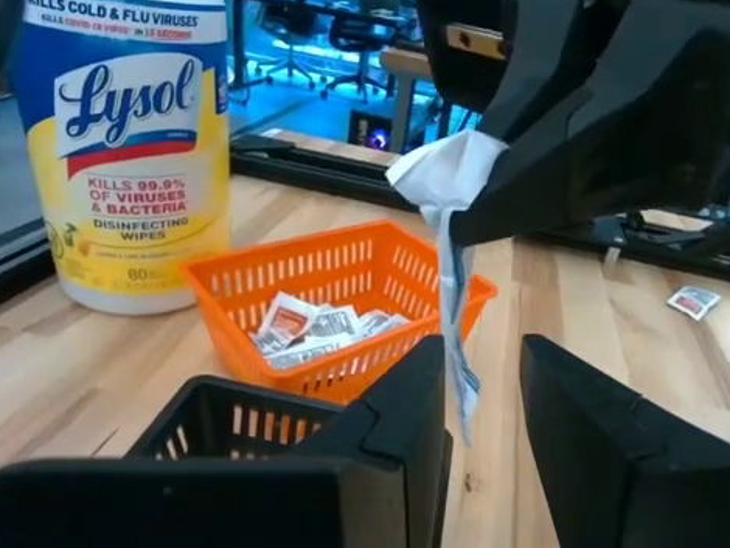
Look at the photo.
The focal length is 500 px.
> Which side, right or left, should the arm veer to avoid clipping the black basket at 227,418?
right
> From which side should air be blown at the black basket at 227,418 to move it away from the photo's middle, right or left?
right
